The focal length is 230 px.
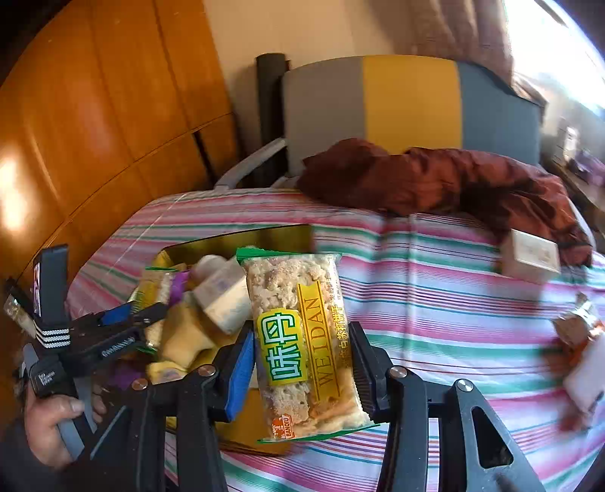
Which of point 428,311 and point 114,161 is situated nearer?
point 428,311

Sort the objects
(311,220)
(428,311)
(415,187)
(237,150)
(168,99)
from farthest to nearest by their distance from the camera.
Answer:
(237,150) > (168,99) > (311,220) > (415,187) > (428,311)

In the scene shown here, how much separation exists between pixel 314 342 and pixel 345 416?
4.0 cm

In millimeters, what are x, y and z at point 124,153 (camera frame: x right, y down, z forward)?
(-762, -484, 701)

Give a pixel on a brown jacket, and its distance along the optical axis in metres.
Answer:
(435, 178), 0.307 metres

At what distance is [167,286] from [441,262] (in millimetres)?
361

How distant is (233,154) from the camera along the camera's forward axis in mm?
1310

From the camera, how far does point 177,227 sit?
523 mm

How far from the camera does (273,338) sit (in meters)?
0.104

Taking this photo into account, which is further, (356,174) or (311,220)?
(311,220)

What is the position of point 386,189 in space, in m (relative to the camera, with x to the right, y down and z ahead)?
(0.133, -0.119, 0.333)

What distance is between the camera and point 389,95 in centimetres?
65.7

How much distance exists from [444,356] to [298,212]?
0.344 m

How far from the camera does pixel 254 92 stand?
1.083 m

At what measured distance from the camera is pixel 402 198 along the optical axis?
1.109 ft

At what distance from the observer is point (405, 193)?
331 mm

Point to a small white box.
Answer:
[529, 257]

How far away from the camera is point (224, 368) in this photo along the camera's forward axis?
7.8cm

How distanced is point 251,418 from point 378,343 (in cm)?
15.1
